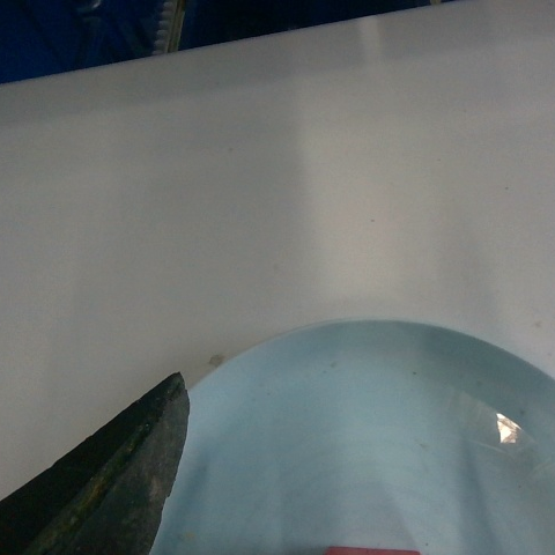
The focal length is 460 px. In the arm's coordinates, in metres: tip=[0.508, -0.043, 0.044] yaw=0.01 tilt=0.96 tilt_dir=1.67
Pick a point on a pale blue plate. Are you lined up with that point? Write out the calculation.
Pale blue plate: at (364, 434)
Going straight down, the gripper lands at: (388, 430)
Offset right in the picture ~ -0.008 m
Offset up in the picture ~ -0.001 m
Picture right, in the arm's axes = (cos(yaw), sin(yaw)) = (cos(0.01), sin(0.01)) = (1.000, 0.010)
Picture up, in the arm's axes = (-sin(yaw), cos(yaw)) = (-0.010, 1.000)
Move = offset right * picture right + offset up * picture up = -0.008 * (1.000, 0.010) + (-0.001) * (-0.010, 1.000) = (-0.008, -0.001) m
Goal = tip + move = (0.508, -0.043) + (-0.008, -0.001) = (0.500, -0.044) m
Length of the move = sqrt((-0.008)**2 + (-0.001)**2) = 0.008 m
Lined up (within 0.02 m)? 0.008 < 0.02, so yes
